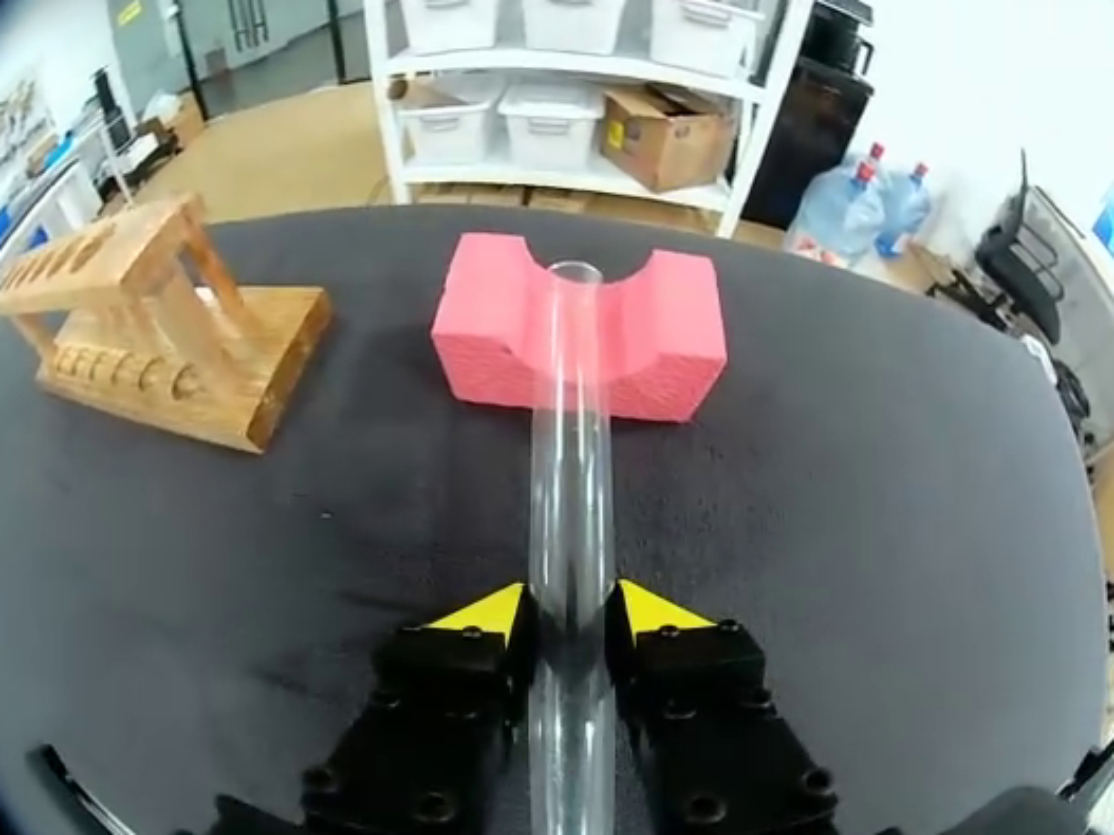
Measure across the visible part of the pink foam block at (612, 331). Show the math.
Physical size ≈ 8.1 cm
Edges: (437, 314), (724, 342)
Size in pixels = √((724 − 437)² + (342 − 314)²) = 288 px
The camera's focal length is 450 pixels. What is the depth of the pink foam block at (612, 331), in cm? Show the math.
Distance = focal length × physical size ÷ size in pixels = 450 × 8.1 ÷ 288 = 12.7 cm
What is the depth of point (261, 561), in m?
0.110
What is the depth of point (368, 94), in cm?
201.7
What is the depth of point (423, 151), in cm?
119.2
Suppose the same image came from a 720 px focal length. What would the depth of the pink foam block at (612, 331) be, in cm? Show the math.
Distance = focal length × physical size ÷ size in pixels = 720 × 8.1 ÷ 288 = 20.2 cm
